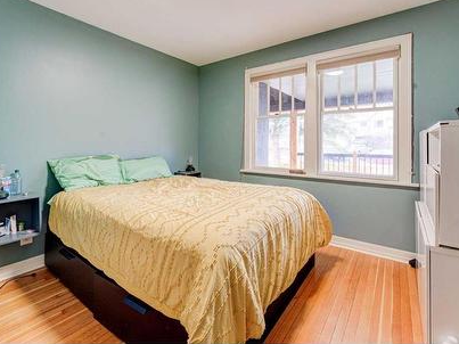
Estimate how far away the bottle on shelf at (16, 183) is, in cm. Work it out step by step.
Edge pixels: (16, 169), (15, 195)
Actual size ≈ 23.7 cm
Size in pixels = √((16 - 15)² + (195 - 169)²) = 26 px
Focal length ≈ 250 px
Distance from the camera = focal length × actual size / size in pixels = 250 × 23.7 / 26 = 227.9 cm
